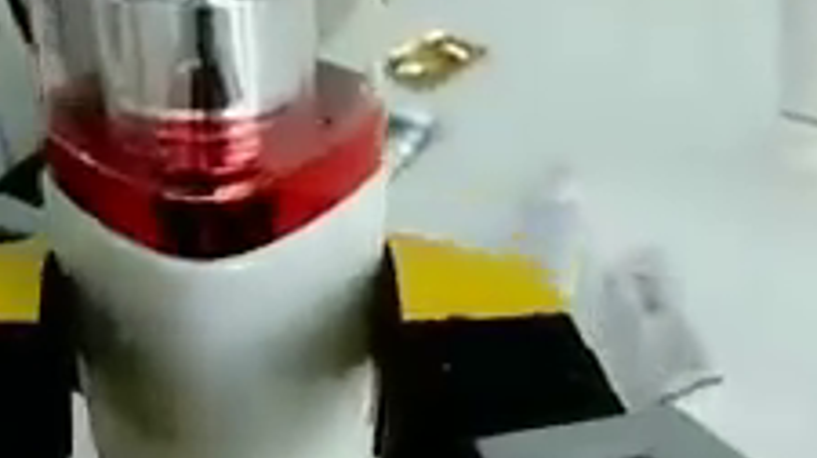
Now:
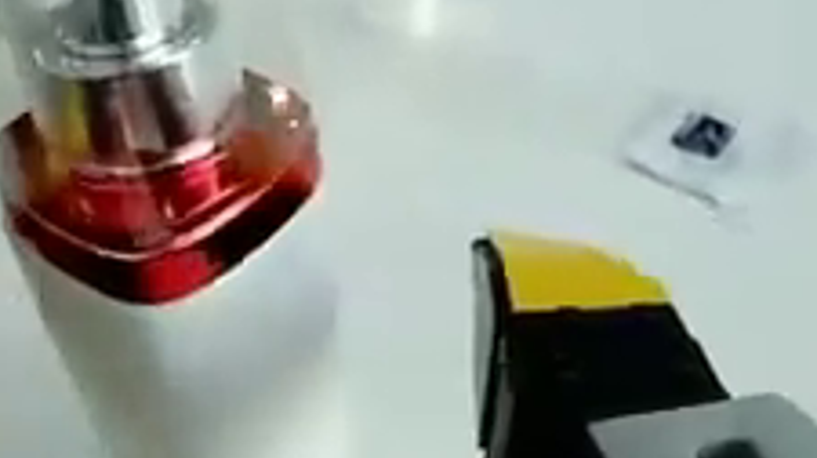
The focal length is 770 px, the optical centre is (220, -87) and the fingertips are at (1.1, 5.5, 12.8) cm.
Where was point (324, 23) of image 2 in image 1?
[751, 163]
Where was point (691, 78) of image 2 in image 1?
out of view
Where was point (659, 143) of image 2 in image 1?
out of view
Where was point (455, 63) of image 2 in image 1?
out of view
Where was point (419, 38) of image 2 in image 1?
out of view
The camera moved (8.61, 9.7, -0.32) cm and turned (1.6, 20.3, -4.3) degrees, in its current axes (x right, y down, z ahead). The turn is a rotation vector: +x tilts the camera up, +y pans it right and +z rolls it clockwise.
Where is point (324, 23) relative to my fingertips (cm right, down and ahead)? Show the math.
Match in image 1: (751, 163)
Lens distortion: too large to triangulate
Depth by eye ≈ 38.2 cm
Right of the camera = (x - centre x) * depth / focal length = (324 - 220) * 38.2 / 770 = 5.2 cm
Down from the camera = (y - centre y) * depth / focal length = (23 - (-87)) * 38.2 / 770 = 5.5 cm
Offset = (right, down, depth) - fingertips = (5.2, 5.5, 38.2) - (1.1, 5.5, 12.8) = (4.1, 0.0, 25.4) cm
Between the fingers? no
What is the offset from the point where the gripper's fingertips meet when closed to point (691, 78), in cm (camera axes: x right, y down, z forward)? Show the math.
Match in image 1: out of view, so can't triangulate
Depth by eye ≈ 28.1 cm
Right of the camera ≈ 20.3 cm
Down from the camera ≈ 7.1 cm
Offset = (right, down, depth) - fingertips = (20.3, 7.1, 28.1) - (1.1, 5.5, 12.8) = (19.2, 1.6, 15.3) cm
Between the fingers? no
